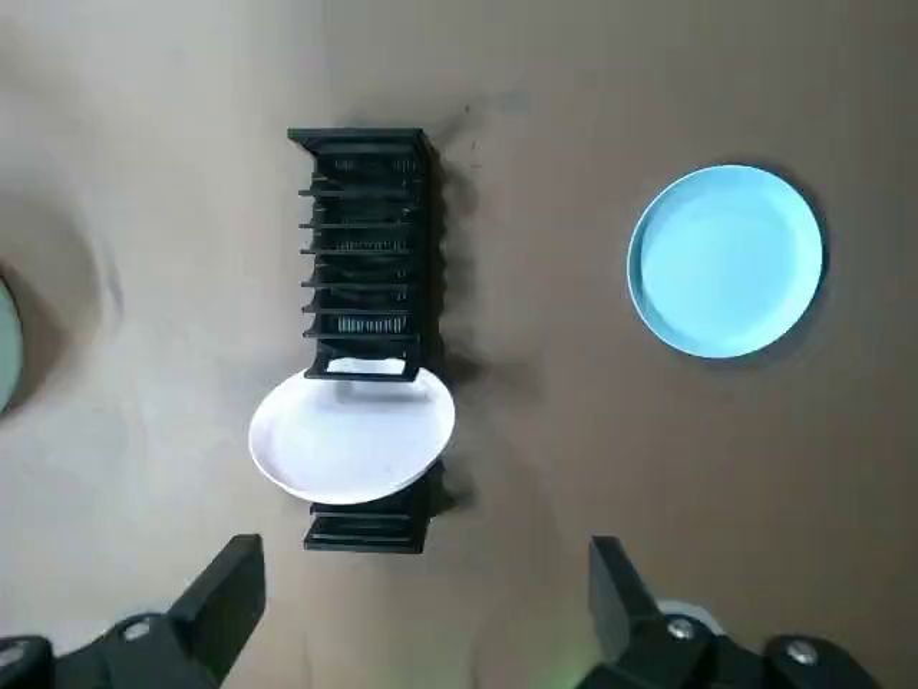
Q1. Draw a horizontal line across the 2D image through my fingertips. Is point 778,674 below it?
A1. Yes.

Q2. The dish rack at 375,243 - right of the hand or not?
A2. No.

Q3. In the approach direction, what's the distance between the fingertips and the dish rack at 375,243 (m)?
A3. Around 0.395 meters to go.

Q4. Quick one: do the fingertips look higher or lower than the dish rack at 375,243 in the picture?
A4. The fingertips are lower in the picture.

